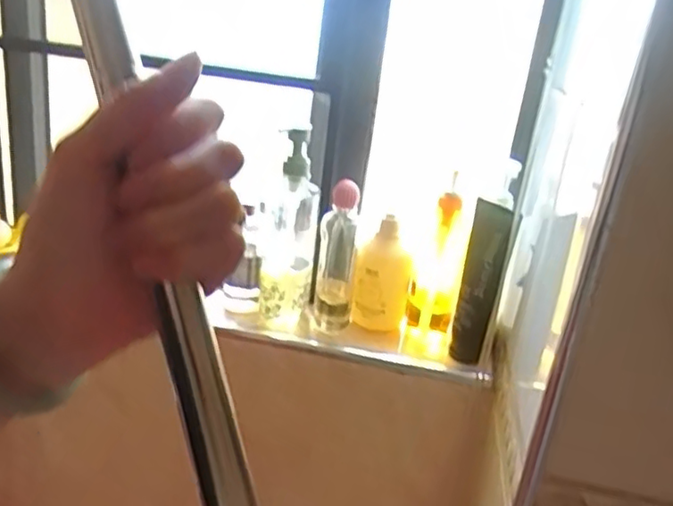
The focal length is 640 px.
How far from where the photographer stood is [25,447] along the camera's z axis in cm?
106.5

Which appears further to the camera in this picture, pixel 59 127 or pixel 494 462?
pixel 59 127

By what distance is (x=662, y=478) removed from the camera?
54.7 cm

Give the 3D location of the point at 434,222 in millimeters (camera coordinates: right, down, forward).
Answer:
(129, -41, 846)

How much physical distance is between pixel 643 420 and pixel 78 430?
2.864 ft

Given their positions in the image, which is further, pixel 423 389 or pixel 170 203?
pixel 423 389

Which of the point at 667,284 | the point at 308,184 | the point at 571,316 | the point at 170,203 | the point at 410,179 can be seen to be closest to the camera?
the point at 170,203

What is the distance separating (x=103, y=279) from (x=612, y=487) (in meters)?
0.494

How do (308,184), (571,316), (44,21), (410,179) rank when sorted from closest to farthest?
(571,316) < (308,184) < (44,21) < (410,179)

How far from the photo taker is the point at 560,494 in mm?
569

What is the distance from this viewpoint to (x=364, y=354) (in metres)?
0.842

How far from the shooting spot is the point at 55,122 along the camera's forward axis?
3.254 ft

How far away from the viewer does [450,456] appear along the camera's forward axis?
850 mm

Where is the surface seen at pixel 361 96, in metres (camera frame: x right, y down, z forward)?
(0.032, -0.196, 0.803)

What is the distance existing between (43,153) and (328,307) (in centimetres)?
52.8

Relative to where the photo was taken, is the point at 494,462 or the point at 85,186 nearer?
the point at 85,186

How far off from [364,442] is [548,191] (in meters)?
0.403

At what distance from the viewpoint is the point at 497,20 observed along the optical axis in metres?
0.581

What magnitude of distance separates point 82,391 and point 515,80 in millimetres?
806

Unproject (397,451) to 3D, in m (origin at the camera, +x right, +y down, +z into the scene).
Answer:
(0.082, 0.265, 0.853)

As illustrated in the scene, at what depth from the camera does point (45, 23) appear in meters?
0.916

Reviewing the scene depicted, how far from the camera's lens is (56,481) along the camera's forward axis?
3.484 ft

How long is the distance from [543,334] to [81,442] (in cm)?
75.5
